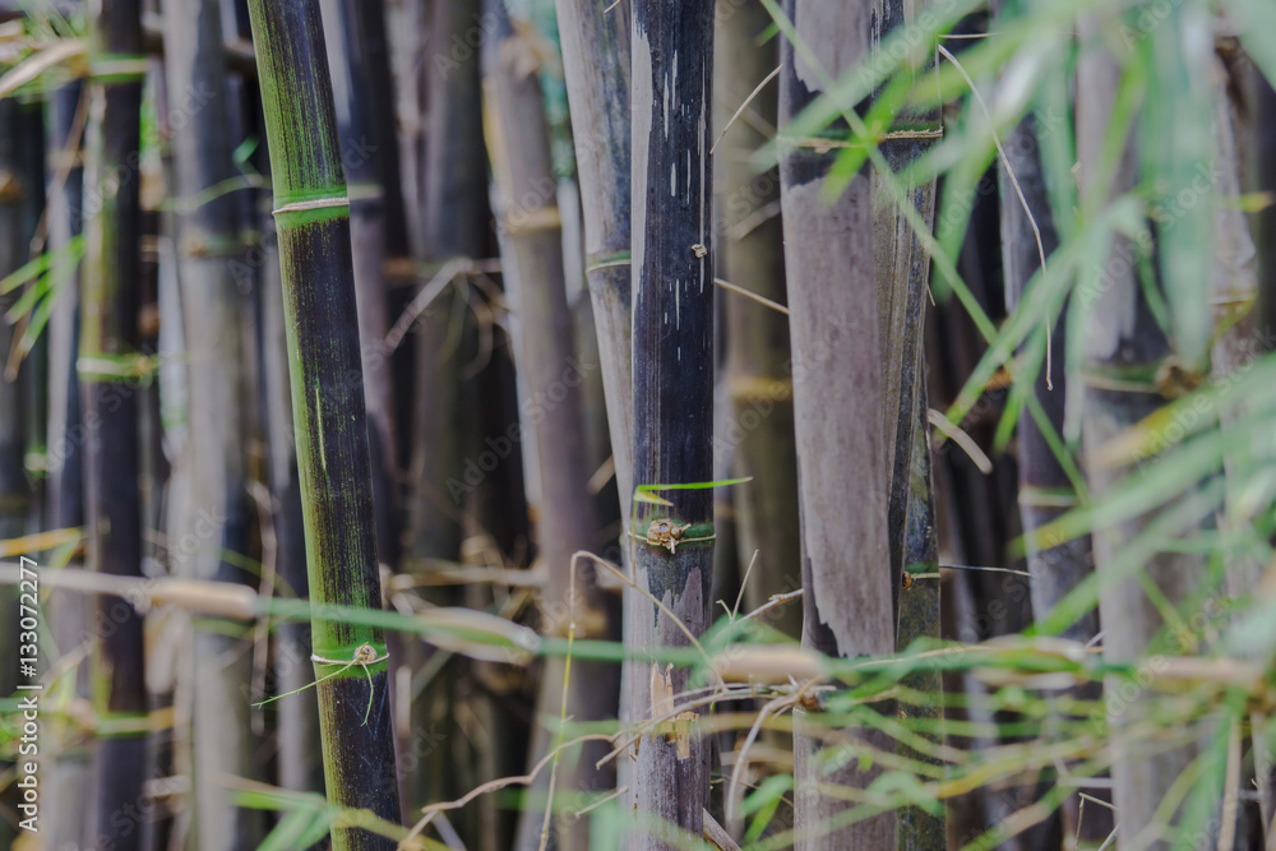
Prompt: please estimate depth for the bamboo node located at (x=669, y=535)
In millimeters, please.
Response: I'd say 729 millimeters.

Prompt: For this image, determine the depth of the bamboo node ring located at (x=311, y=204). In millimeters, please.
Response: I'd estimate 780 millimeters.

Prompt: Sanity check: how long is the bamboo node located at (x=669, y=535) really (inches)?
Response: That's around 2 inches.

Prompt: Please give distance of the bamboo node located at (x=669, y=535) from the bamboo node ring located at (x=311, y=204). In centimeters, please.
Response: It comes to 28 centimeters.

